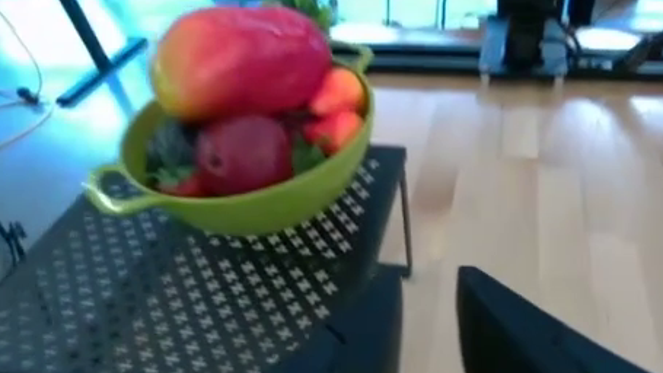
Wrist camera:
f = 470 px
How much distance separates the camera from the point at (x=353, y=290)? 26.7 cm
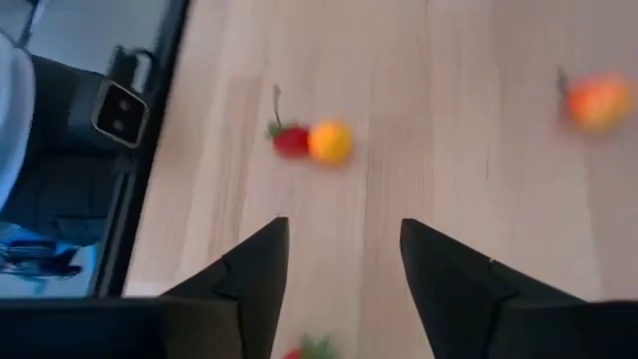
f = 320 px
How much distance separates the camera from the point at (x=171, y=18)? 32.6 cm
